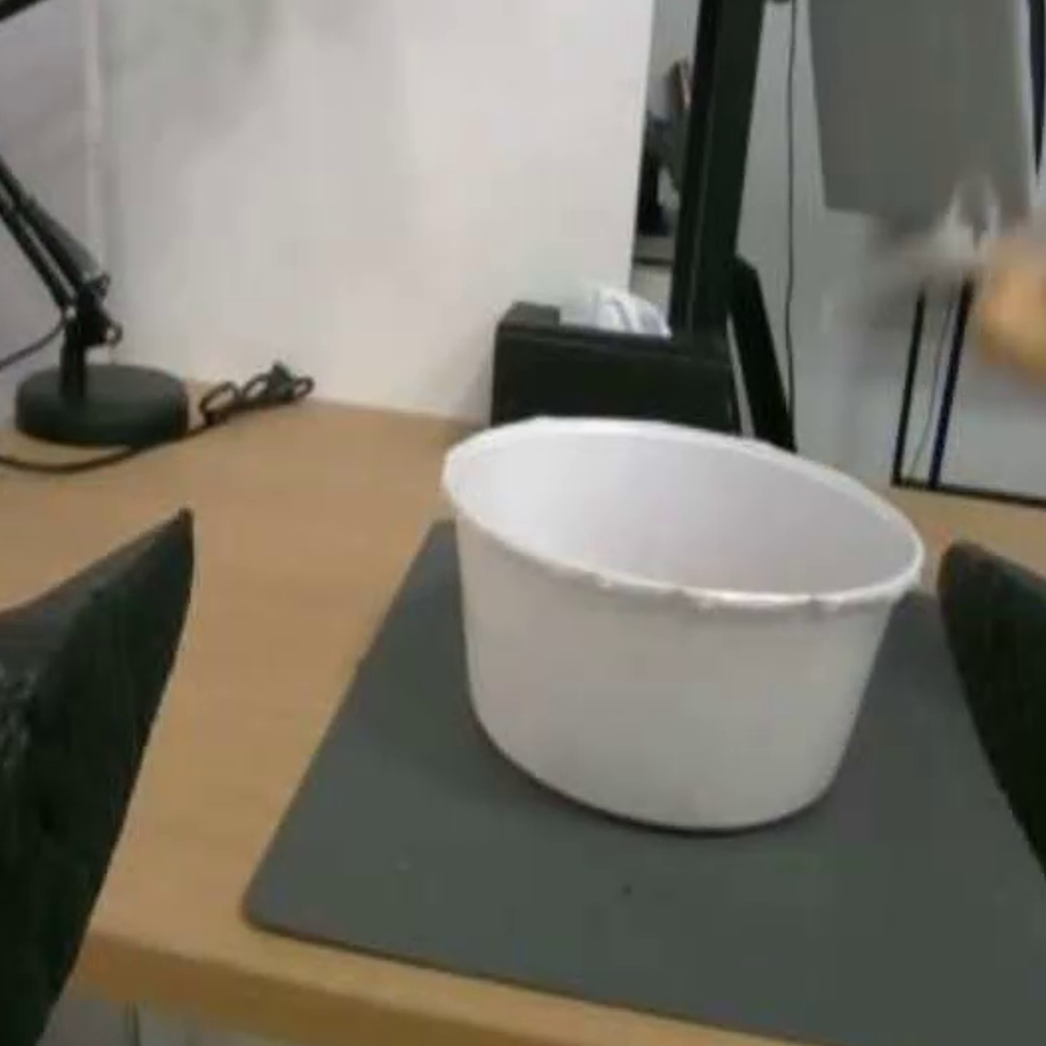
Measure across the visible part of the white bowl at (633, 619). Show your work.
True size ≈ 17.9 cm
Endpoints: (463, 588), (873, 663)
Size in pixels = √((873 − 463)² + (663 − 588)²) = 417 px
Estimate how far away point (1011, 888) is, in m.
0.402
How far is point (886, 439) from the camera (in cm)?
311.0
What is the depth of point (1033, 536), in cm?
81.0
